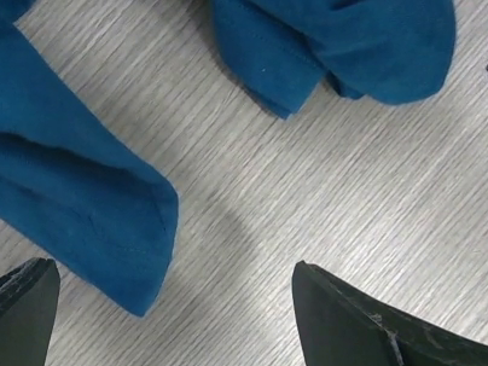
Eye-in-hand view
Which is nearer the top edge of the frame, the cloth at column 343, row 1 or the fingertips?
the cloth at column 343, row 1
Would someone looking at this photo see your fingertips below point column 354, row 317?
no
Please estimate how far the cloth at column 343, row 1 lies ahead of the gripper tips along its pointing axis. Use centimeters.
6.0 cm
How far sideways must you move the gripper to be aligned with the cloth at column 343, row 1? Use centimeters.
right: 5.2 cm
